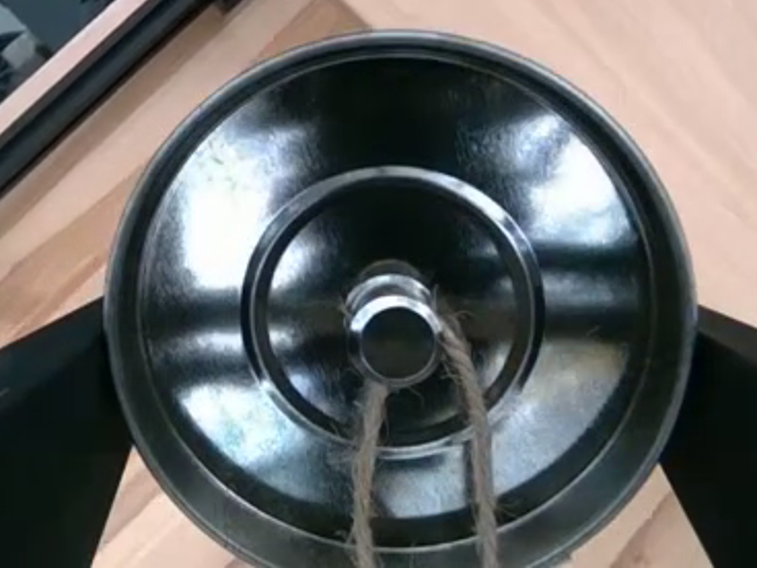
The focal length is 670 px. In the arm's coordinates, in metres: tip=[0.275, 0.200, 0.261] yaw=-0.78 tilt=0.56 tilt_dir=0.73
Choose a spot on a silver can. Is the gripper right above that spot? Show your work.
Silver can: at (400, 326)
Where the gripper would land: (390, 320)
Error right in the image ≈ -0.004 m
Error up in the image ≈ -0.002 m
Image right, in the arm's axes = (cos(yaw), sin(yaw)) = (cos(-0.78), sin(-0.78)) = (0.711, -0.703)
Image up, in the arm's axes = (-sin(yaw), cos(yaw)) = (0.703, 0.711)
Move = error right × image right + error up × image up = -0.004 × (0.711, -0.703) + (-0.002) × (0.703, 0.711) = (-0.004, 0.001) m
Goal = tip + move = (0.275, 0.200) + (-0.004, 0.001) = (0.271, 0.201) m
Length of the move = √((-0.004)² + 0.001²) = 0.004 m
Lined up (within 0.02 m)? 0.004 < 0.02, so yes
